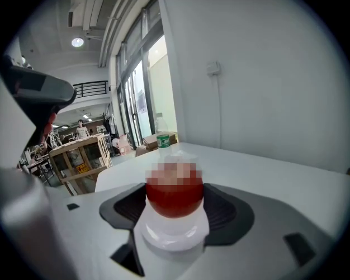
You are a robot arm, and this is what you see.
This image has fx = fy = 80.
distance camera to the apple @ column 175, row 200: 6.8cm
depth separation the point at column 219, row 92 to the point at column 195, row 80: 8.2cm
viewer distance to the point at column 147, row 142: 63.8cm
the point at column 205, row 147 distance to camera: 49.9cm
